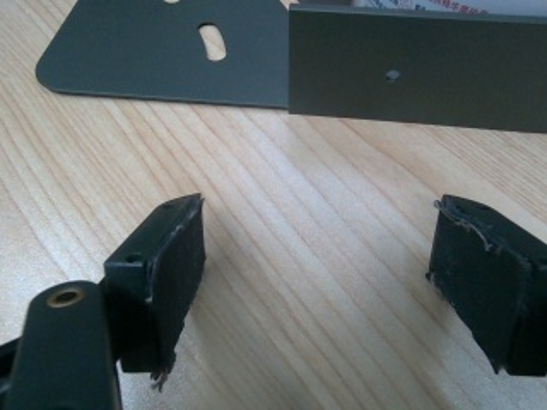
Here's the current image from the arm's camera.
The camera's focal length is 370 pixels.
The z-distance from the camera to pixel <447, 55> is 106 mm.
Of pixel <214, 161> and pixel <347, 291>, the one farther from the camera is pixel <214, 161>.
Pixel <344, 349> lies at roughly 96 mm from the camera.
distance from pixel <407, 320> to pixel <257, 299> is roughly 41 mm
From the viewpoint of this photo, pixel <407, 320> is 98 mm away.
